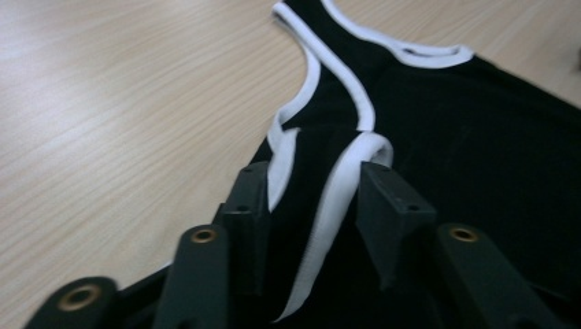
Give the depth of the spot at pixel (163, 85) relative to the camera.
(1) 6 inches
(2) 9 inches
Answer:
2
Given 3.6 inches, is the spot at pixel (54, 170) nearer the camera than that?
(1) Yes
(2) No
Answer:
2
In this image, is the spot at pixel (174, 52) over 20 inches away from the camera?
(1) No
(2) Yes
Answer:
1
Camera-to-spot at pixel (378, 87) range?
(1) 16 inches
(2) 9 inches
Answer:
2
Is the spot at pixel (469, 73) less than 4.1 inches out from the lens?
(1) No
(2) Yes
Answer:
1
